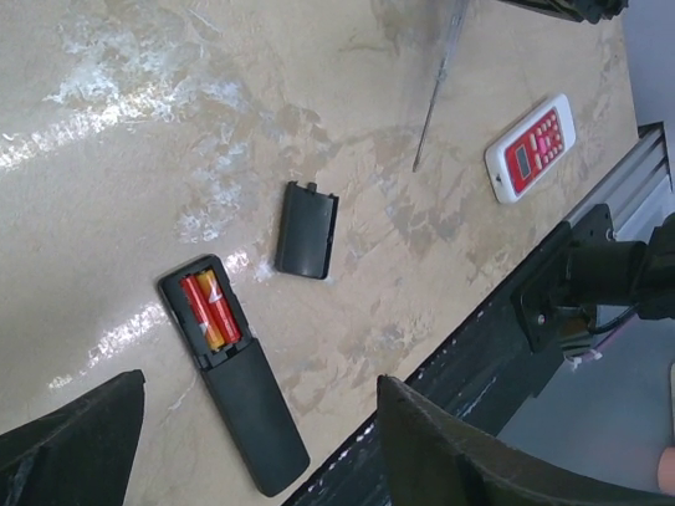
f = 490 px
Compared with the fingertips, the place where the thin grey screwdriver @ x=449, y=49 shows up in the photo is higher.
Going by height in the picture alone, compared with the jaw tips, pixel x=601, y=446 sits lower.
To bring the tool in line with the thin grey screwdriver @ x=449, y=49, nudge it right.
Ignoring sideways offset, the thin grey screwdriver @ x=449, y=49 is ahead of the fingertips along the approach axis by 0.323 meters.
